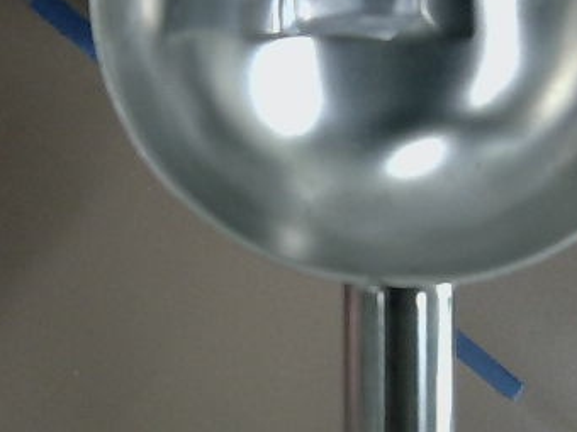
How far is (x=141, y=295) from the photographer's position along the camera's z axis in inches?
12.22

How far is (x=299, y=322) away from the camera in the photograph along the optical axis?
32.4 centimetres

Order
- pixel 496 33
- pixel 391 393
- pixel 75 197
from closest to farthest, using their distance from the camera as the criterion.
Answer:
pixel 391 393, pixel 496 33, pixel 75 197

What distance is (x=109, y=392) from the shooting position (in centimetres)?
31.5

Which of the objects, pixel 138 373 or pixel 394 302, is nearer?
pixel 394 302

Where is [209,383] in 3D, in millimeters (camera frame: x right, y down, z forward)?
(-32, 69, 322)

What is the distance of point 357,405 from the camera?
0.12 meters

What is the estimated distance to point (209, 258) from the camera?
313 mm

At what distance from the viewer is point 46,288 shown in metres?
0.30

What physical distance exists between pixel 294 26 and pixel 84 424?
234 mm

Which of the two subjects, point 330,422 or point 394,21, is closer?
point 394,21

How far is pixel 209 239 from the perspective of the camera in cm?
31.1

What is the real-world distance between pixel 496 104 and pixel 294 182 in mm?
37

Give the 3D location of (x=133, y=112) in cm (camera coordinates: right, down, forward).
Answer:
(-2.6, -1.7, 13.3)

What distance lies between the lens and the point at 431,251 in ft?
0.40

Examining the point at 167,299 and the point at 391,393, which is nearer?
the point at 391,393

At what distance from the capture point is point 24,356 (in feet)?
1.01

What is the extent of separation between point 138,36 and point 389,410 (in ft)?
0.24

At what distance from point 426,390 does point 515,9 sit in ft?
0.22

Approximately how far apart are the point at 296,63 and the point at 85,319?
20.5 centimetres

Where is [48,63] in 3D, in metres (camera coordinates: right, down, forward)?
(-0.086, -0.055, 0.290)

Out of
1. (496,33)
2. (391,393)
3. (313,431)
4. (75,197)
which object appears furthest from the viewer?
(313,431)

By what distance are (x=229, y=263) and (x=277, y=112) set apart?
7.39 inches
